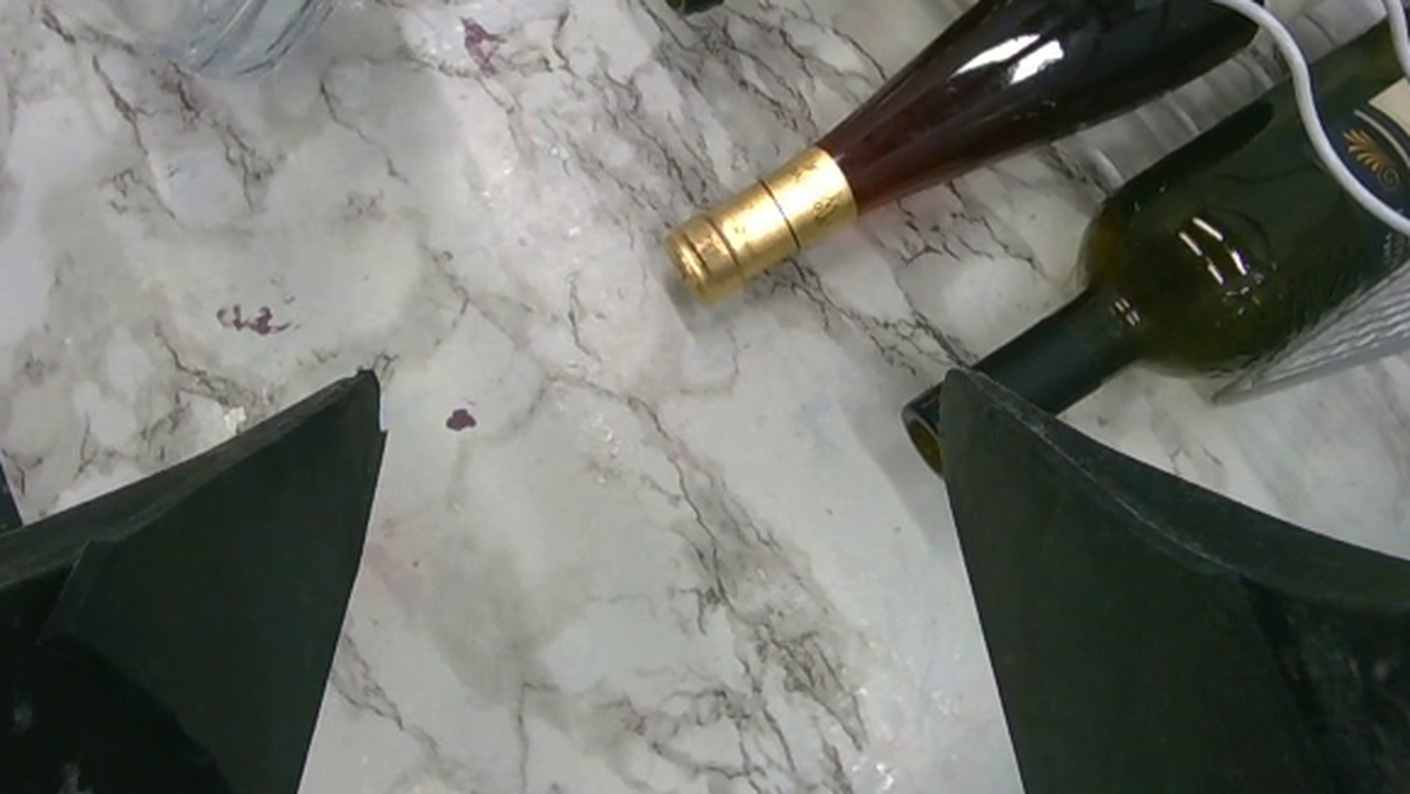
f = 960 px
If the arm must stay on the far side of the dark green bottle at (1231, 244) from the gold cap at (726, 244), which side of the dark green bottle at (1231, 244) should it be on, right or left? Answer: right
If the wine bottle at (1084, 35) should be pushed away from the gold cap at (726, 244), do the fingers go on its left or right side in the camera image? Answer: left
